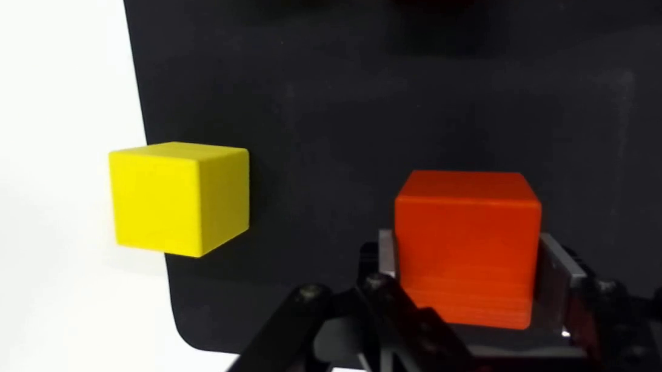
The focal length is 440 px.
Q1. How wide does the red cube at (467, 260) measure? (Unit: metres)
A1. I'd estimate 0.050 metres.

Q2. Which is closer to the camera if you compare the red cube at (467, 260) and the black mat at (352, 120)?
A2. It looks like the red cube is nearer.

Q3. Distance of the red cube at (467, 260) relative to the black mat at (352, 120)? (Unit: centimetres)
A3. ~11.5 centimetres

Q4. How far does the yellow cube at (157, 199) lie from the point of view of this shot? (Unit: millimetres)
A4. I'd estimate 215 millimetres.

